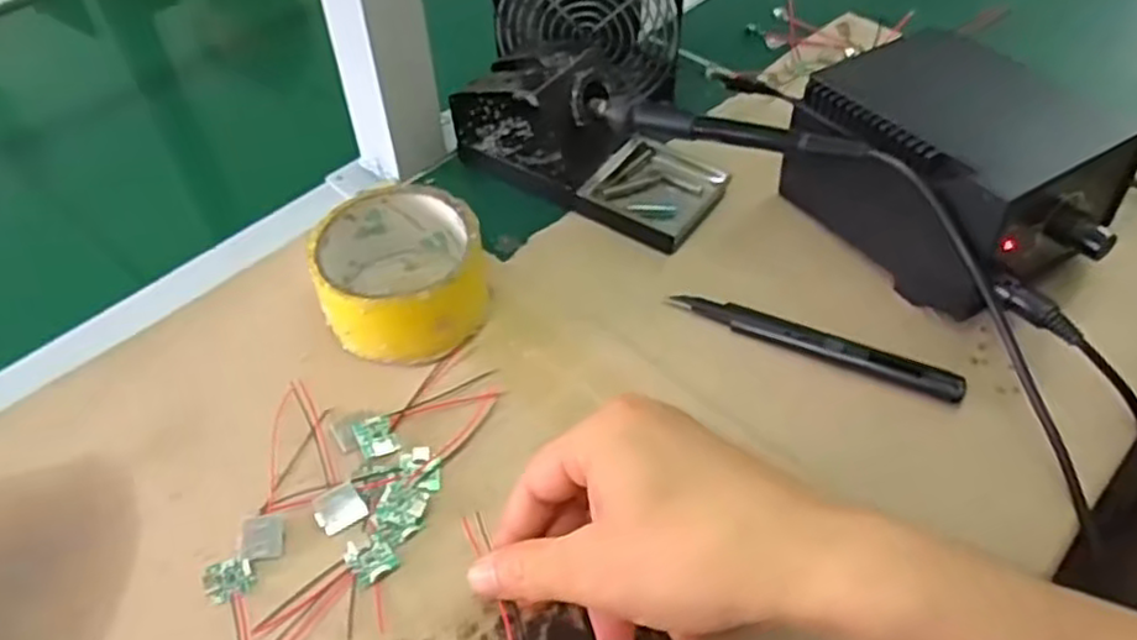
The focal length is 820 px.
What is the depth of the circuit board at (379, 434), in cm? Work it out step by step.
Opposite edges: (367, 417), (383, 457)
Physical span: about 2.0 cm
Span in pixels = sqrt((383 - 367)^2 + (457 - 417)^2) = 43 px
Distance from the camera = focal length * physical span / span in pixels = 820 * 2.0 / 43 = 38.1 cm
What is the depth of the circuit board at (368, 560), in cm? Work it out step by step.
Opposite edges: (348, 541), (375, 582)
Physical span: about 2.1 cm
Span in pixels = sqrt((375 - 348)^2 + (582 - 541)^2) = 49 px
Distance from the camera = focal length * physical span / span in pixels = 820 * 2.1 / 49 = 35.1 cm
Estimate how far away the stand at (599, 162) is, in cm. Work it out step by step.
Opposite edges: (474, 80), (721, 200)
Physical span: about 16.4 cm
Span in pixels = sqrt((721 - 474)^2 + (200 - 80)^2) = 275 px
Distance from the camera = focal length * physical span / span in pixels = 820 * 16.4 / 275 = 48.9 cm
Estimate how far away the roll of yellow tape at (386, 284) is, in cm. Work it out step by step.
Opposite edges: (309, 271), (488, 271)
Physical span: about 9.3 cm
Span in pixels = 488 - 309 = 179 px
Distance from the camera = focal length * physical span / span in pixels = 820 * 9.3 / 179 = 42.6 cm
